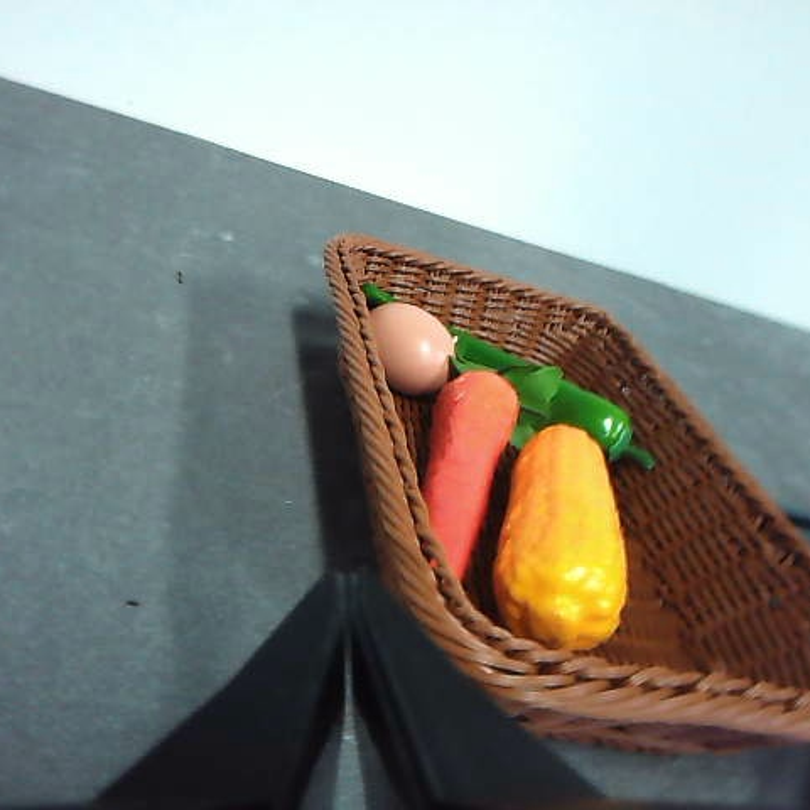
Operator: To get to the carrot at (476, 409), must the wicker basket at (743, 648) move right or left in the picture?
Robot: left
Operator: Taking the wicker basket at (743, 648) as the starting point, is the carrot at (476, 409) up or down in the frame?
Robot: up
